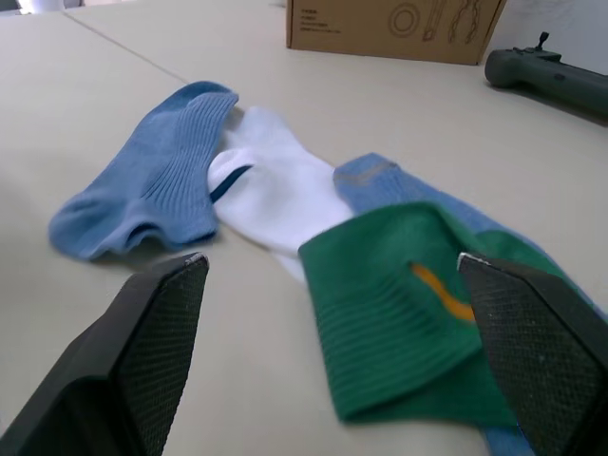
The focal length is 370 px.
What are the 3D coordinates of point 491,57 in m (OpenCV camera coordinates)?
(0.221, -0.201, 0.427)

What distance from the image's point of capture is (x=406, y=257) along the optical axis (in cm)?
16.4

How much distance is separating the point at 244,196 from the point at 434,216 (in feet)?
0.362

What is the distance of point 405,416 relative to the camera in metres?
0.141

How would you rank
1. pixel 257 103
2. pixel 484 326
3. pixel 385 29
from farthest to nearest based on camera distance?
pixel 385 29
pixel 257 103
pixel 484 326

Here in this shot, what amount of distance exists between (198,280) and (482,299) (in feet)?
0.229

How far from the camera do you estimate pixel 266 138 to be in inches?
10.90

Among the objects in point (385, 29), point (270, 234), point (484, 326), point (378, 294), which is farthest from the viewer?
point (385, 29)

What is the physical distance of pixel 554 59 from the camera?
0.422m

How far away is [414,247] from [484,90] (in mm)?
354

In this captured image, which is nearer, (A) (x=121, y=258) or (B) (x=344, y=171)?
(A) (x=121, y=258)

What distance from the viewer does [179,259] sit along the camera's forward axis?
9.0 centimetres

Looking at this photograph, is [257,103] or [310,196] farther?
[257,103]

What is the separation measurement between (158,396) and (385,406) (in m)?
0.099

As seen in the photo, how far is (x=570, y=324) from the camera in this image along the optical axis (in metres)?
0.062

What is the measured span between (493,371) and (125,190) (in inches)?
8.07

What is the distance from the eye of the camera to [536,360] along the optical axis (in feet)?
0.227

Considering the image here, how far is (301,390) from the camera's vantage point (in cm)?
14.7

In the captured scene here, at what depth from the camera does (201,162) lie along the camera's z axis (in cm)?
24.2

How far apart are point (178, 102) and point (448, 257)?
0.791 feet

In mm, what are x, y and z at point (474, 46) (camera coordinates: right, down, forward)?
(223, -238, 475)

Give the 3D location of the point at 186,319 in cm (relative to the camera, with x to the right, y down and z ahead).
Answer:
(-2.6, 2.1, 8.5)

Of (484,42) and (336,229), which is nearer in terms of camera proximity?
(336,229)
